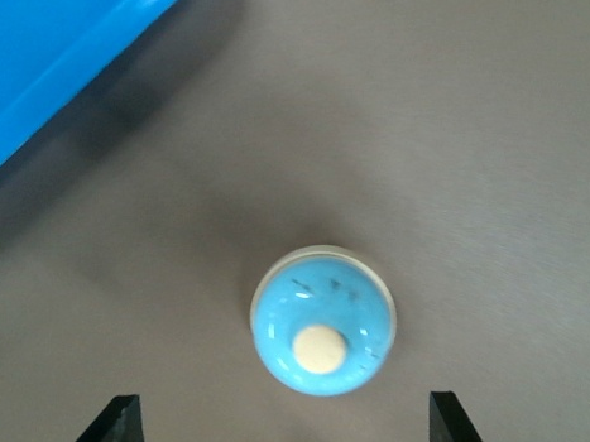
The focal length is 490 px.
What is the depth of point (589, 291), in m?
0.219
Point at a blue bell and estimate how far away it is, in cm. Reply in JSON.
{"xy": [324, 318], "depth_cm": 18.8}
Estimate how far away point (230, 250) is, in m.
0.225
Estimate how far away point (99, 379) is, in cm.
23.7
